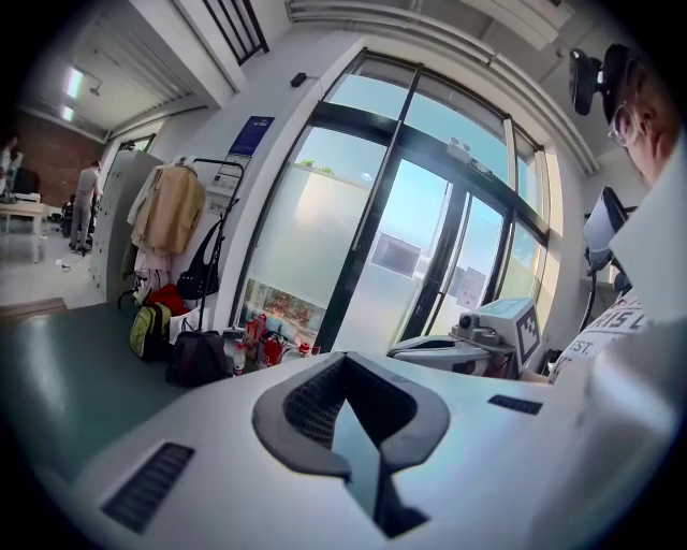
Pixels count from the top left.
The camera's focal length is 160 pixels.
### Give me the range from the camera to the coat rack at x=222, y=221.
0.95 m

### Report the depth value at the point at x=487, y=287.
1.49 m

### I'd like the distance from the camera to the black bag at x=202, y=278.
0.93 m

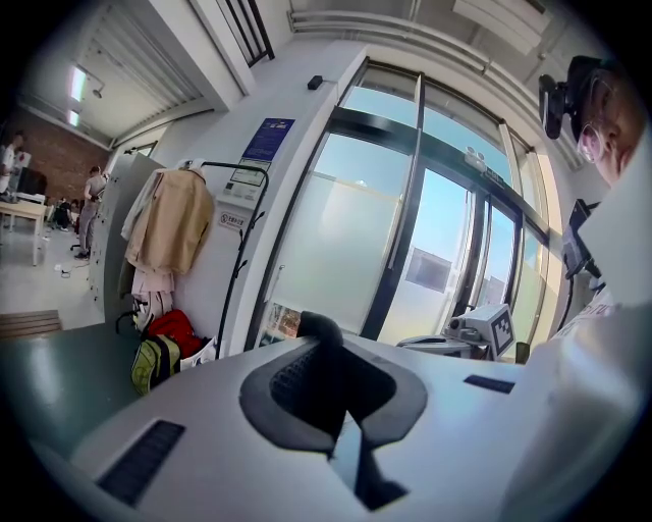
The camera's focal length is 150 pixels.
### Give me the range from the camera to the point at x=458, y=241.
1.23 m

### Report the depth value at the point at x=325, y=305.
1.30 m

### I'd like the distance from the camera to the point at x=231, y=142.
1.06 m

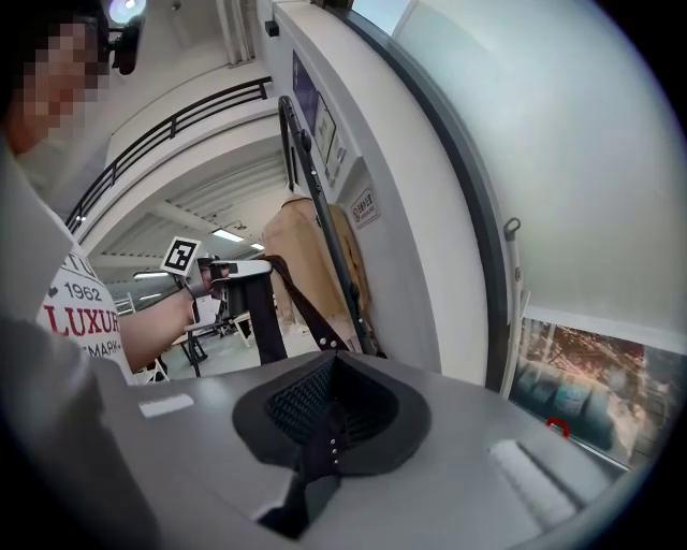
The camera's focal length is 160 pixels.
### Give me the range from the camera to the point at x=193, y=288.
0.20 m

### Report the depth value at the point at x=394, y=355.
0.90 m

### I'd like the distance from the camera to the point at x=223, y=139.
1.14 m

